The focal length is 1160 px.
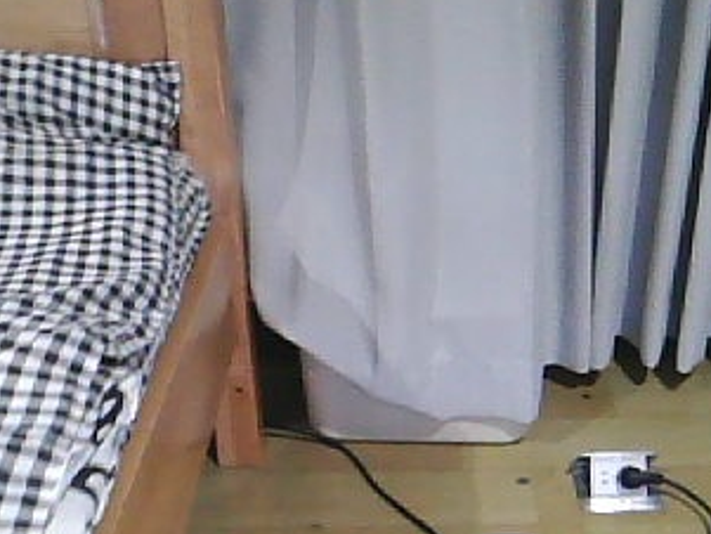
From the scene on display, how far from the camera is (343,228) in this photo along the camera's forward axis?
1.569 m

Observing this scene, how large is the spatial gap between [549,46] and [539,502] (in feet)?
2.047

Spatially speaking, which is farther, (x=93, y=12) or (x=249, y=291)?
(x=249, y=291)

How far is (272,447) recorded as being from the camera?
1.745 m

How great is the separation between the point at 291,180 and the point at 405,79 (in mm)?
205

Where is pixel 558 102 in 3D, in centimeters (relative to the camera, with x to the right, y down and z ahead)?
(28.4, -22.9, 162.4)

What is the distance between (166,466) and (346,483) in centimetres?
57.2

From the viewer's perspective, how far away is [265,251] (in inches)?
62.28

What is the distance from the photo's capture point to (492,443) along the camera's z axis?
1732mm

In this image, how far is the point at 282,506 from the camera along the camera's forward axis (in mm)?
1618

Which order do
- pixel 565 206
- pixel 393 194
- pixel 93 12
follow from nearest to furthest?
pixel 93 12, pixel 393 194, pixel 565 206

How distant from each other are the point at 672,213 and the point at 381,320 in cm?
47.8

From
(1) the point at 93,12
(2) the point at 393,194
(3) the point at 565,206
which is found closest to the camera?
(1) the point at 93,12

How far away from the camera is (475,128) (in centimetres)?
154.0

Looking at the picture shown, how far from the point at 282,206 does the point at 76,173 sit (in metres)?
0.366

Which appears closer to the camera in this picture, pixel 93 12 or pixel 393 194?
pixel 93 12

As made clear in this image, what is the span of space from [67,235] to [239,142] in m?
0.412

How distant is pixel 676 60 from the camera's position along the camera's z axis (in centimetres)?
164.3

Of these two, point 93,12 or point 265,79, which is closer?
point 93,12

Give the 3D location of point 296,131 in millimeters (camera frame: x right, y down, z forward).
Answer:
(-75, -178, 1564)

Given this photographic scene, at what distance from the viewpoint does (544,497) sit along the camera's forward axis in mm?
1617

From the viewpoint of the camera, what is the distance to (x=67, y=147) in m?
1.311

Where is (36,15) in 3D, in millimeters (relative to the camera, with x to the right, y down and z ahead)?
(-369, -293, 1432)
